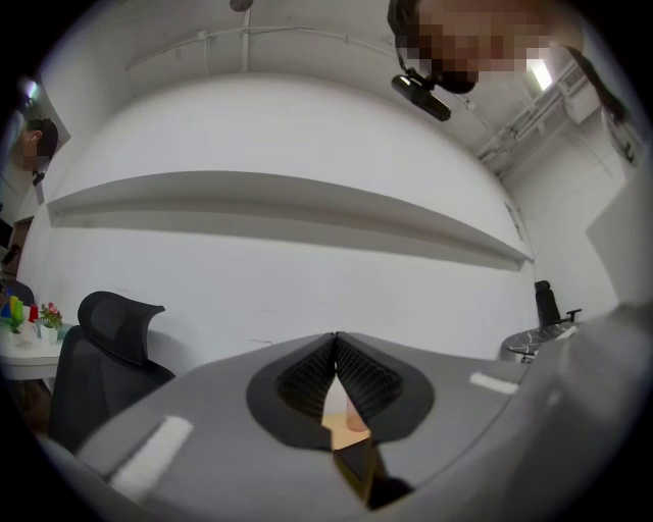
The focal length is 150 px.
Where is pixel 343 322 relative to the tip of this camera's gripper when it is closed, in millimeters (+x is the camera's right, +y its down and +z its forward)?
(43, 167, 401)

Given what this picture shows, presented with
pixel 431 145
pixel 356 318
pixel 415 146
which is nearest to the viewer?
pixel 356 318

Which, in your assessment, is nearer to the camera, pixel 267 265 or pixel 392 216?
pixel 267 265

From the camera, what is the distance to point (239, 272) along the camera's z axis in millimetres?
474

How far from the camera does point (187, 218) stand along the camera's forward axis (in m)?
0.471

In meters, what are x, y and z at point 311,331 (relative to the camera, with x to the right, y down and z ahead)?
(-0.056, 0.238, 0.475)

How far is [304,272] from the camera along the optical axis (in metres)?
0.533

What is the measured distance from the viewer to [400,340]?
1.777 ft

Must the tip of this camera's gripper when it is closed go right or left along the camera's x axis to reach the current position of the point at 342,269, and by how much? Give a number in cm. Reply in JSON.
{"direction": "right", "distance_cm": 4.3}

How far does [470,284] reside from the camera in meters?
0.763

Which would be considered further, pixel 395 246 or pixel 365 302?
pixel 395 246

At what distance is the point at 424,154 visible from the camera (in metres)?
0.787

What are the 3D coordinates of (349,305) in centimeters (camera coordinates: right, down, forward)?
(7.4, 16.5, 53.6)

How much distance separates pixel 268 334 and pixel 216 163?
23.19 inches

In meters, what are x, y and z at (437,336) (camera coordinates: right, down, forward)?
(0.510, 0.365, 0.590)

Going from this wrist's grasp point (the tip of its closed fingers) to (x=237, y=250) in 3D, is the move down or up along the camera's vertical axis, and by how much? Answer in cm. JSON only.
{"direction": "up", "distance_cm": 8.6}

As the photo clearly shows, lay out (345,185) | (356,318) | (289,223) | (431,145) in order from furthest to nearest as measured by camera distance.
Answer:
(431,145)
(289,223)
(356,318)
(345,185)

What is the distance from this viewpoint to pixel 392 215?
2.089 ft

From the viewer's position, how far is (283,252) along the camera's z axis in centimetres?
53.5

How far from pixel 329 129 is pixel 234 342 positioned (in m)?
0.937

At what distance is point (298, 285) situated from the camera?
0.513 meters

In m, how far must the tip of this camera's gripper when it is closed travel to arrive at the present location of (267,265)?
0.454

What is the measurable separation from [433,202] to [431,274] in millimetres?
351

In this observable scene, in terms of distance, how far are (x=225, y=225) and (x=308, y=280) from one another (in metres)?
0.374

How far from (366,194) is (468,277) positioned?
86.8 cm

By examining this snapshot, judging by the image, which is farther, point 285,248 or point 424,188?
point 424,188

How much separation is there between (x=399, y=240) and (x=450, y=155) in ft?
3.728
